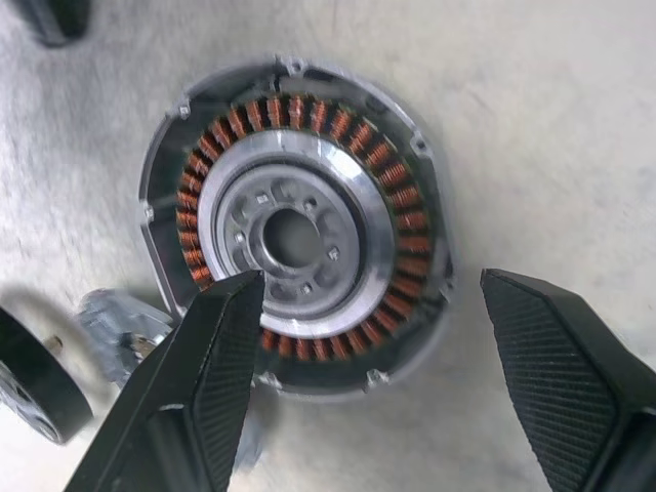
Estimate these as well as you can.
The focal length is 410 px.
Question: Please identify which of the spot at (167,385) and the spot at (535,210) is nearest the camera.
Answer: The spot at (167,385)

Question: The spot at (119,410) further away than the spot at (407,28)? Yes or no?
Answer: No

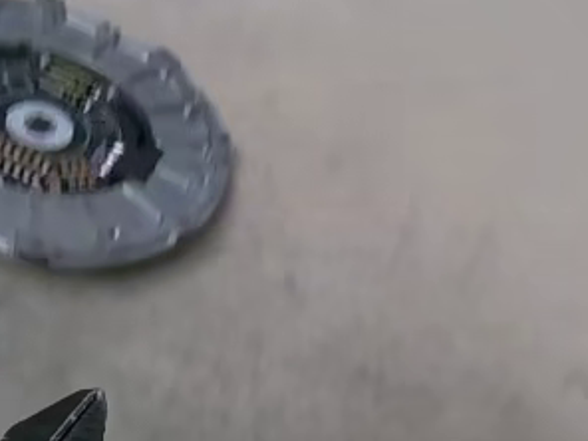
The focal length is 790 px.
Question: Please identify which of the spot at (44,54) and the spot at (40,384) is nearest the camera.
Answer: The spot at (40,384)

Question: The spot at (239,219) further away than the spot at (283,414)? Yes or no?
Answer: Yes

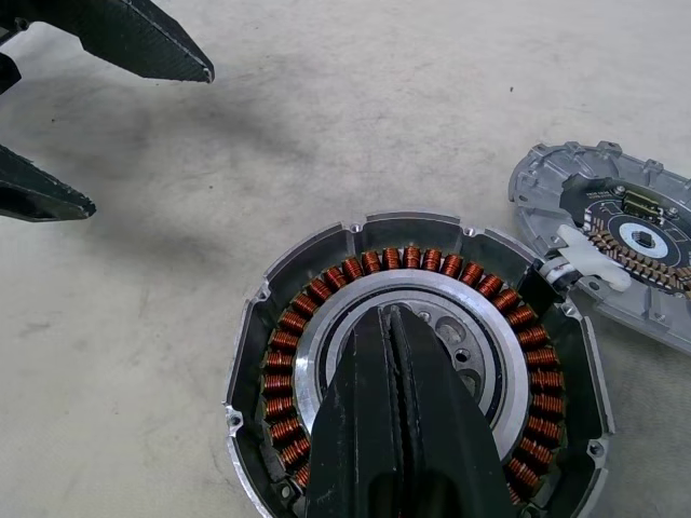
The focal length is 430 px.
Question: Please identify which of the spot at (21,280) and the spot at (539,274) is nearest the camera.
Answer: The spot at (539,274)

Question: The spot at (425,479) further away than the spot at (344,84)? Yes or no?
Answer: No

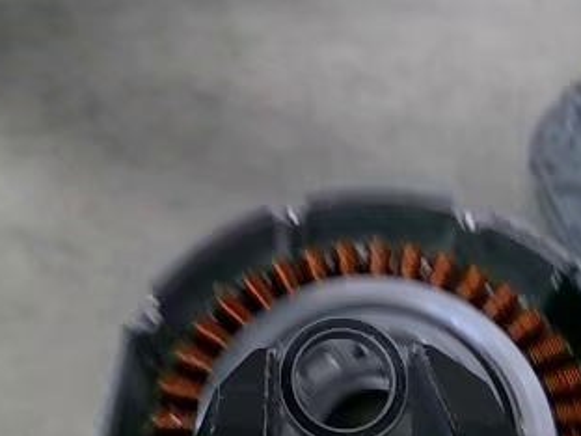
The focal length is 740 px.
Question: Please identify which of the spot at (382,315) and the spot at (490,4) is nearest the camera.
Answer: The spot at (382,315)

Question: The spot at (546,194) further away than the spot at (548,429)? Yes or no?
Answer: Yes

